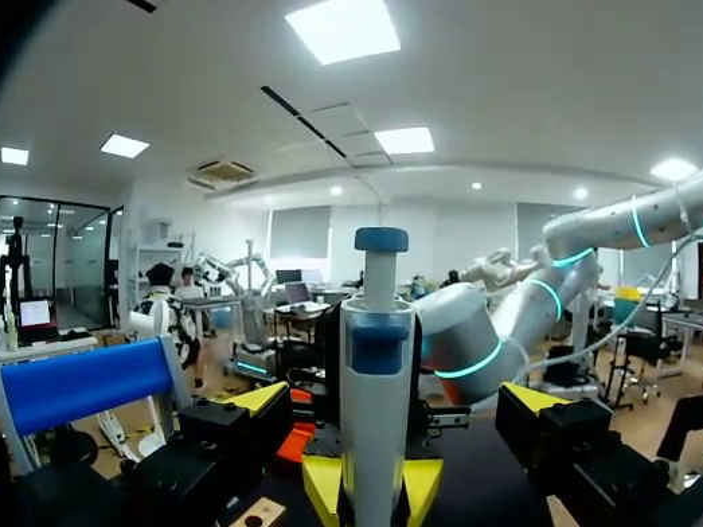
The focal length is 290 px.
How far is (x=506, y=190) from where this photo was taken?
403.6cm

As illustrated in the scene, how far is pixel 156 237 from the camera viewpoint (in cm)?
388.6

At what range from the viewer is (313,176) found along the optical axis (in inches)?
165.93

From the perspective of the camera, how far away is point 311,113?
2.511 m

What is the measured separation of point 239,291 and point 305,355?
1.011 m

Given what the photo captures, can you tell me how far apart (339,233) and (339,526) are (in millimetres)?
5672

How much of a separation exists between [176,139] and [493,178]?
420.8cm

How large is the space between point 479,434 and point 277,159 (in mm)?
3885

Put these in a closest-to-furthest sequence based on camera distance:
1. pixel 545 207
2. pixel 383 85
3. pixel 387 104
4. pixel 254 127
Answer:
1. pixel 383 85
2. pixel 387 104
3. pixel 254 127
4. pixel 545 207

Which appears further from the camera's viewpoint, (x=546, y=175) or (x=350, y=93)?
(x=546, y=175)

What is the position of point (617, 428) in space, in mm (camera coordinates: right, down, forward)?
(1891, 1189, 1108)

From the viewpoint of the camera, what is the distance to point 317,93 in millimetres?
2167

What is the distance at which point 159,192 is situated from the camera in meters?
4.020

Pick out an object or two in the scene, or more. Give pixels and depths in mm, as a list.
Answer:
- plunger (381, 239): 88 mm

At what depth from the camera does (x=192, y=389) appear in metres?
2.156

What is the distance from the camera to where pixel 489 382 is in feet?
1.053

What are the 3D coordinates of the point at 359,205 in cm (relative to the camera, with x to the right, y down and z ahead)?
(14.4, -115.7, 558.1)

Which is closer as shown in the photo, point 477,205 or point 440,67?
point 440,67
